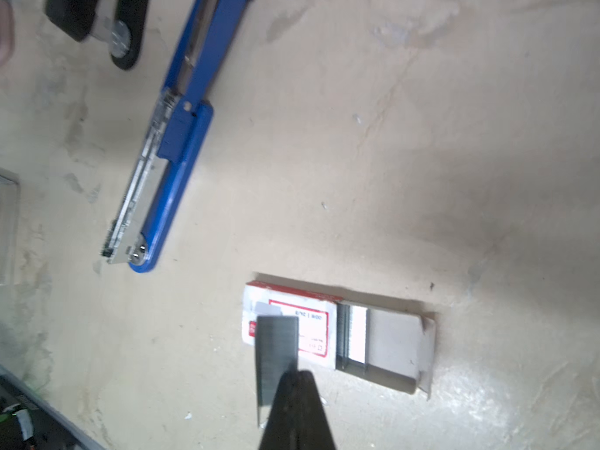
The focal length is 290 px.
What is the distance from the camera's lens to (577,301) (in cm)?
13.6

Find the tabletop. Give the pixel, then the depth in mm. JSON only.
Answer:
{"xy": [471, 148], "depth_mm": 153}

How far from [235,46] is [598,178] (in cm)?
22.6

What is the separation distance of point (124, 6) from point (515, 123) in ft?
1.031

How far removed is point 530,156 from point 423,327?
0.096 m

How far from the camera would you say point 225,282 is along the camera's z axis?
227 millimetres

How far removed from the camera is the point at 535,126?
5.55 inches

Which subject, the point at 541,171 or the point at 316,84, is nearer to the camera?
the point at 541,171

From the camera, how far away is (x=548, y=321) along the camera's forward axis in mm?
140

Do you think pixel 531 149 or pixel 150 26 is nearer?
pixel 531 149

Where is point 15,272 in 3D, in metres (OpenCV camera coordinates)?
(-0.382, 0.060, 0.387)

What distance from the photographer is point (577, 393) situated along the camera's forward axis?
13.6 cm

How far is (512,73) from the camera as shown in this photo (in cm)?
14.5

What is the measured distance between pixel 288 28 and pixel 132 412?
1.119 ft

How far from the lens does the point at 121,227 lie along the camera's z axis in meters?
0.233

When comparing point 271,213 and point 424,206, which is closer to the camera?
point 424,206

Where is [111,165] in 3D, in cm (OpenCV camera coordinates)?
(-18.6, -5.5, 28.8)

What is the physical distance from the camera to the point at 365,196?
17.7cm
